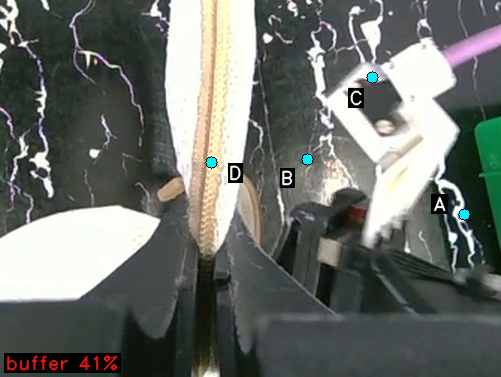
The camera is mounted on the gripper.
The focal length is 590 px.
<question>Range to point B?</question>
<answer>Approximately 38.9 cm</answer>
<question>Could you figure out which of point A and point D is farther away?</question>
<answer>Point A</answer>
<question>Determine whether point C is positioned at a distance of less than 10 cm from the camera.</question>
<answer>No</answer>
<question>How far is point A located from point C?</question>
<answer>Approximately 23.7 cm</answer>
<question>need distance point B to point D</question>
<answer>Approximately 28.6 cm</answer>
